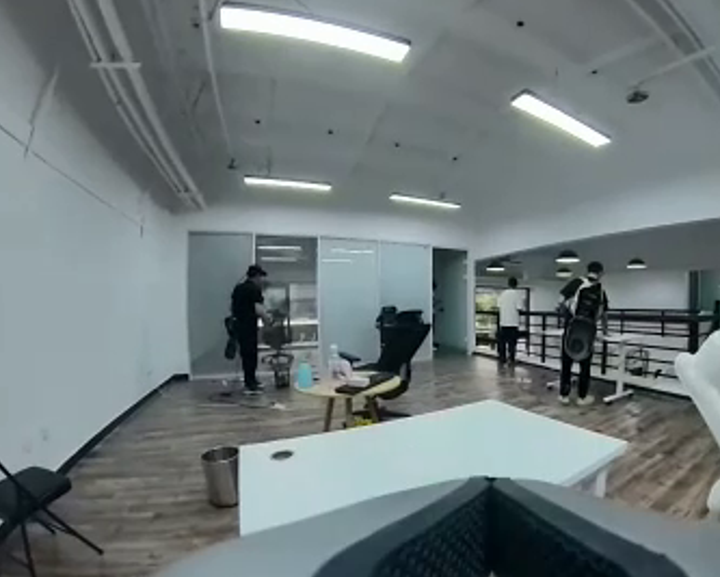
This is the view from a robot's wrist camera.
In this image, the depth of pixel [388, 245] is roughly 652 centimeters.
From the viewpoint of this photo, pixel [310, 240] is 627 centimeters away.
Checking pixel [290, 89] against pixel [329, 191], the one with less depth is pixel [290, 89].
